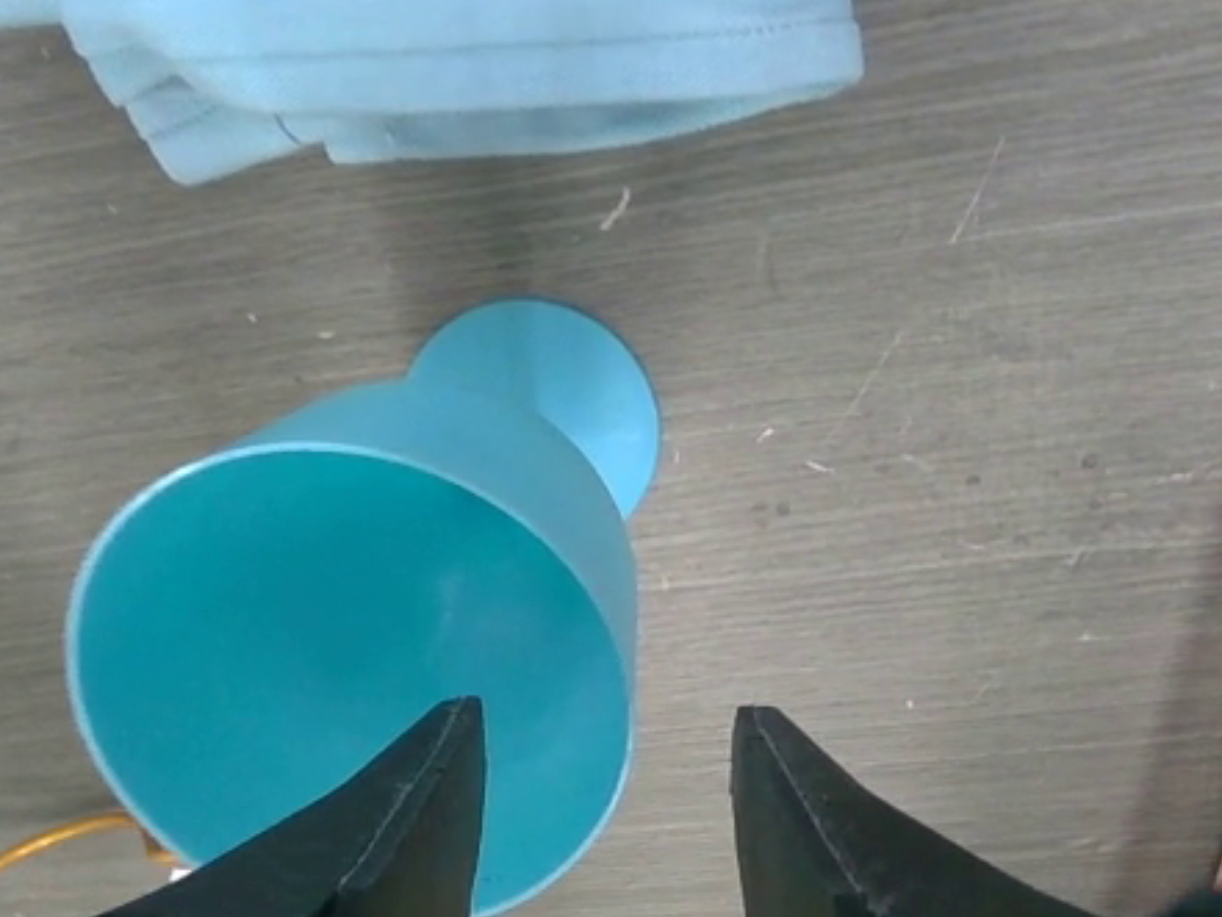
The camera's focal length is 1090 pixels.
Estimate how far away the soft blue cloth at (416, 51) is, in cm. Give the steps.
True size ≈ 18.2 cm
Opposite edges: (78, 51), (860, 51)
Size in pixels = 860 - 78 = 782 px
Distance from the camera = focal length · true size / size in pixels = 1090 · 18.2 / 782 = 25.4 cm
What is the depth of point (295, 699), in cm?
19.1
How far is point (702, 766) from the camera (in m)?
0.351
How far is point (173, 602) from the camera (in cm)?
17.3
